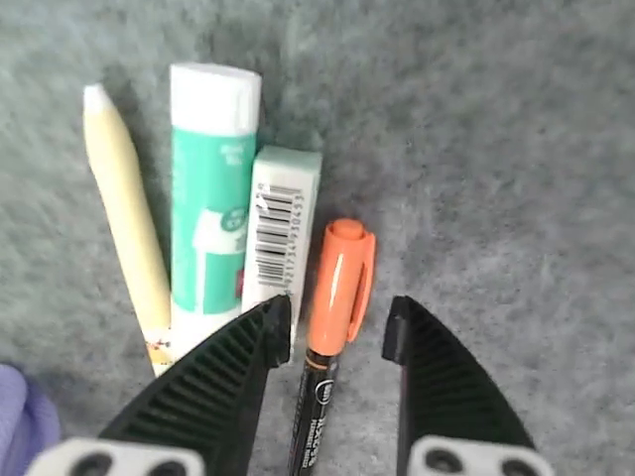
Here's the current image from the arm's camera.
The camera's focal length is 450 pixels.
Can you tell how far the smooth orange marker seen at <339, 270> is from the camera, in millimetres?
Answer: 125 mm
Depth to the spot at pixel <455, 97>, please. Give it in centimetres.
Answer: 11.4 cm
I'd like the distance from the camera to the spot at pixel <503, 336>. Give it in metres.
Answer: 0.144 m
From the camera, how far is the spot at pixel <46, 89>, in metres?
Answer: 0.116 m
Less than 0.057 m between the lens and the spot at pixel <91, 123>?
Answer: nope
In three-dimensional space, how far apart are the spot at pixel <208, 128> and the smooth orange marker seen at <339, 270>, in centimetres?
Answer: 5.1 cm
